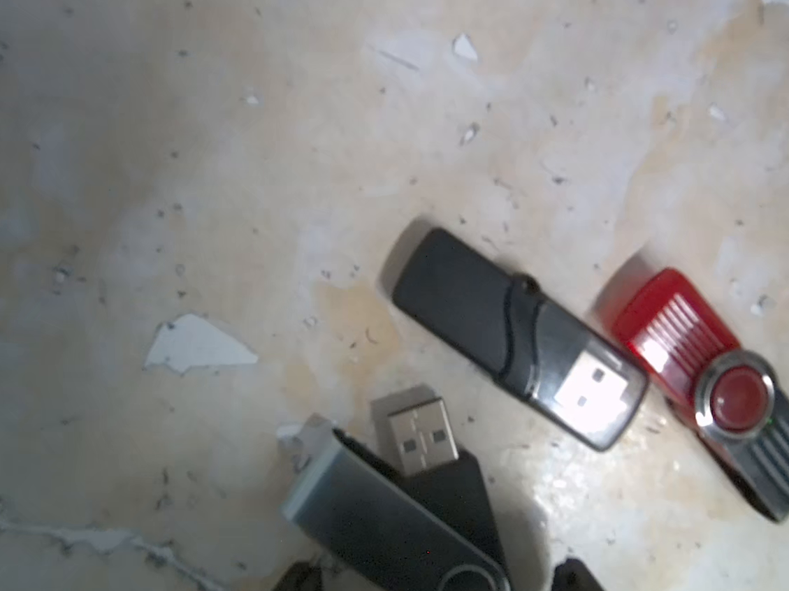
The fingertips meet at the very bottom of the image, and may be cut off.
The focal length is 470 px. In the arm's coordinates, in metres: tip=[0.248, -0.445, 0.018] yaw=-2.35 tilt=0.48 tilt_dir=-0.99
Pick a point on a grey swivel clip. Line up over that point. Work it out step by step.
Grey swivel clip: at (397, 525)
Going straight down, the gripper lands at: (448, 580)
Gap right in the image ≈ -0.011 m
Gap up in the image ≈ 0.014 m
Image right, in the arm's axes = (cos(yaw), sin(yaw)) = (cos(-2.35), sin(-2.35)) = (-0.703, -0.711)
Image up, in the arm's axes = (-sin(yaw), cos(yaw)) = (0.711, -0.703)
Move = gap right × image right + gap up × image up = -0.011 × (-0.703, -0.711) + 0.014 × (0.711, -0.703) = (0.018, -0.002) m
New position = tip + move = (0.248, -0.445) + (0.018, -0.002) = (0.266, -0.447) m
Distance to move = √(0.018² + (-0.002)²) = 0.018 m
Lined up before moving (within 0.02 m)? 0.018 < 0.02, so yes
